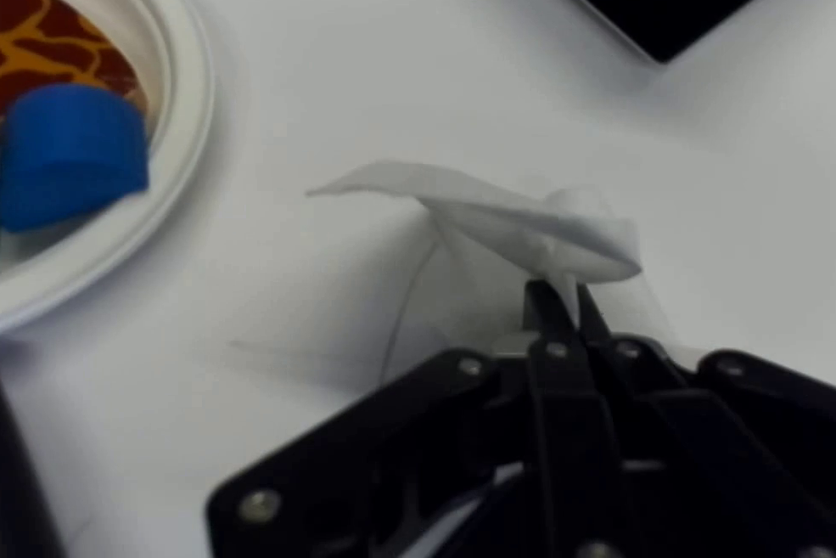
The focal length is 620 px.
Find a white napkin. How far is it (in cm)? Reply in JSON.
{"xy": [487, 209], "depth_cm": 16.9}
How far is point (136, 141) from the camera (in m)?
0.169
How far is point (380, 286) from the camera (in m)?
0.185
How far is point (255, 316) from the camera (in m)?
0.175
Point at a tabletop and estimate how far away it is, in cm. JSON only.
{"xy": [333, 81], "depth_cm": 21.2}
